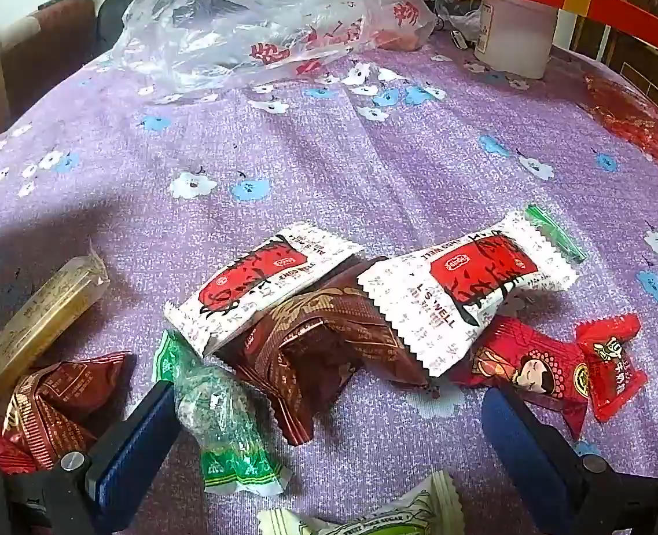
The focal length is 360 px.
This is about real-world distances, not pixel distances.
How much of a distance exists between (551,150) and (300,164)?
17.8 cm

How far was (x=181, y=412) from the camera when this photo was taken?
0.095 metres

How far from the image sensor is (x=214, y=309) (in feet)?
0.379

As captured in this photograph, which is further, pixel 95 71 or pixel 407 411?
pixel 95 71

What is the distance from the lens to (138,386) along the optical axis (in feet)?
0.366

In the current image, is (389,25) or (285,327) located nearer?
(285,327)

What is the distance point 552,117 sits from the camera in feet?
0.789

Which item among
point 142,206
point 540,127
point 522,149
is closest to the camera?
point 142,206

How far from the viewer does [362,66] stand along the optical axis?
9.81 inches

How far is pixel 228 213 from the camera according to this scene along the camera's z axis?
165mm

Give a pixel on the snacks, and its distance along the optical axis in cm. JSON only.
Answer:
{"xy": [338, 330], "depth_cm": 9.2}

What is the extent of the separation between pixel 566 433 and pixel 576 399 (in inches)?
0.66

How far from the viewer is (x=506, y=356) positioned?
102 millimetres

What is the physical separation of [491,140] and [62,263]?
0.242 meters

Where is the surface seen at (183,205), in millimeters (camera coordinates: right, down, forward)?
(-74, -32, 169)

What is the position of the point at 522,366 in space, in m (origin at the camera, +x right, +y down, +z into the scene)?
(0.062, 0.031, 0.099)

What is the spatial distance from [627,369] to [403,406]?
0.295ft

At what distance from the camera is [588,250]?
0.440 feet
